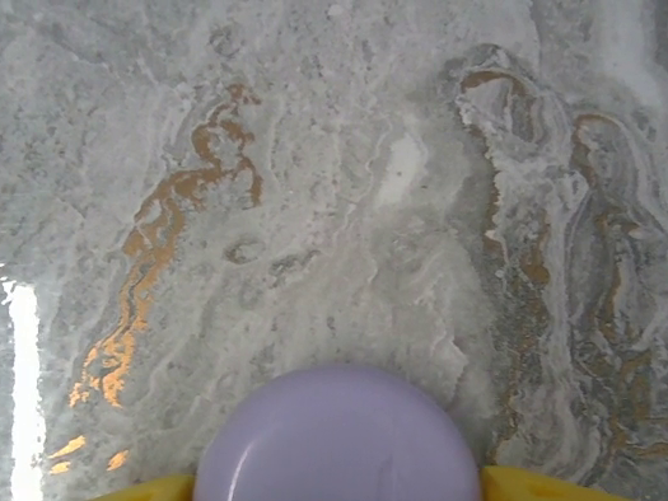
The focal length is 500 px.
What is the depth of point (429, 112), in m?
0.110
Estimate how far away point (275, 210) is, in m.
0.104
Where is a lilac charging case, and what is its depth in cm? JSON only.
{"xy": [339, 492], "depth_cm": 7.9}
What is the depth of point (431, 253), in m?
0.106
